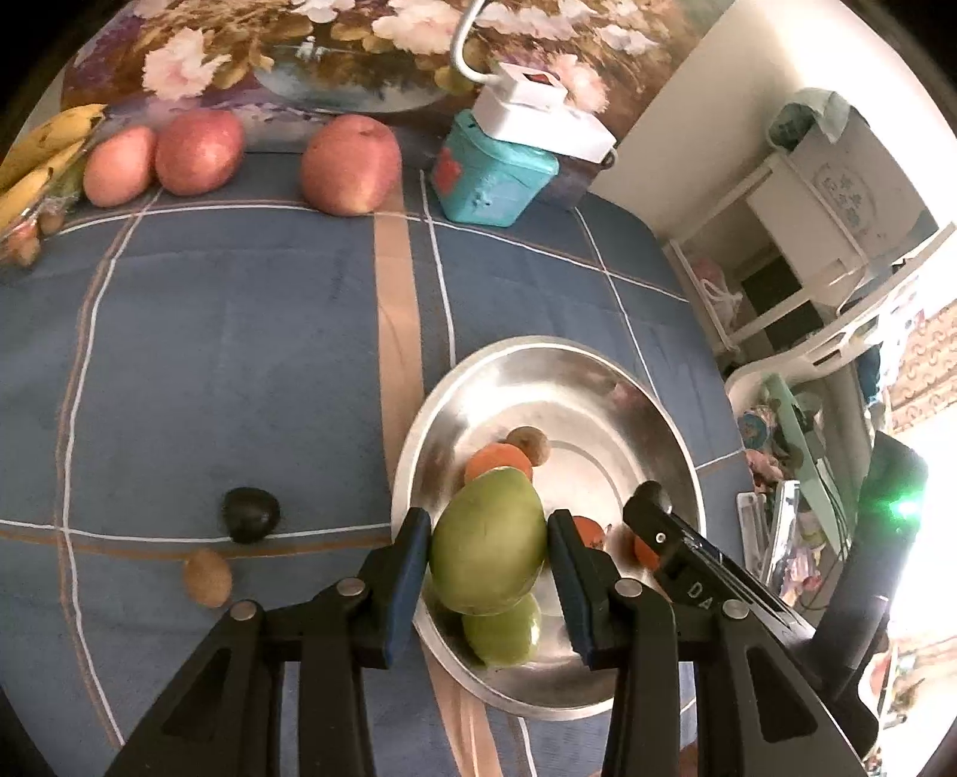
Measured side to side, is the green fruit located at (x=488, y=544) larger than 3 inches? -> nope
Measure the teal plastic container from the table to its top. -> 3.0 inches
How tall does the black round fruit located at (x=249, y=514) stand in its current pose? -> 0.8 inches
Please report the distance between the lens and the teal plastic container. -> 9.4 inches
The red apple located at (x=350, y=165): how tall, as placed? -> 2.4 inches
